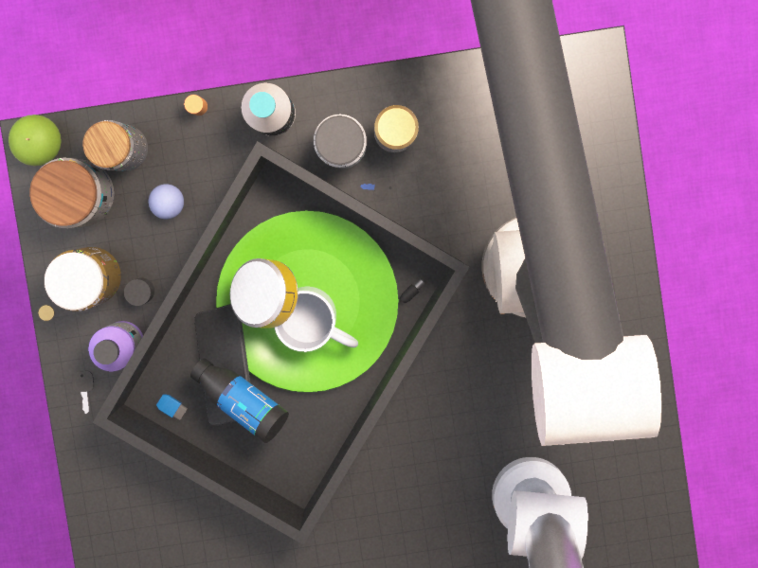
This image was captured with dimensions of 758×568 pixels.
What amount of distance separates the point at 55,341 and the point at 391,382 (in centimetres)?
45.7

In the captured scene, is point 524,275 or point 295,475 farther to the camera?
point 295,475

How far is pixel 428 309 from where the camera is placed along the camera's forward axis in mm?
1706

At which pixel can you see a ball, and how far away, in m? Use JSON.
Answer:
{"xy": [166, 202], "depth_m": 1.723}

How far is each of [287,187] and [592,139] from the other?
0.402m

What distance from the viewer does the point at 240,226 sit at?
176.7 cm

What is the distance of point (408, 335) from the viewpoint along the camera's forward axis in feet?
5.791

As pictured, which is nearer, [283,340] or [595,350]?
[595,350]

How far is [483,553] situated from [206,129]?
0.668 metres

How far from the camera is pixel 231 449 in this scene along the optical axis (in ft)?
5.859

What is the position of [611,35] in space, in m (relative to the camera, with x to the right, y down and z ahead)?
(0.301, -0.322, 1.757)

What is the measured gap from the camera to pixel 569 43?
5.766ft

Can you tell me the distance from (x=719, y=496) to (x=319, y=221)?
4.391ft

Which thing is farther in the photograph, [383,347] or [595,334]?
[383,347]

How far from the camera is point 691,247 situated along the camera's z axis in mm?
2696

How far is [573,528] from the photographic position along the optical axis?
1586 mm

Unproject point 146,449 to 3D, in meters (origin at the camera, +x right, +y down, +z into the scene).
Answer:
(-0.286, 0.203, 1.667)

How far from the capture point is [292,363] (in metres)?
1.770
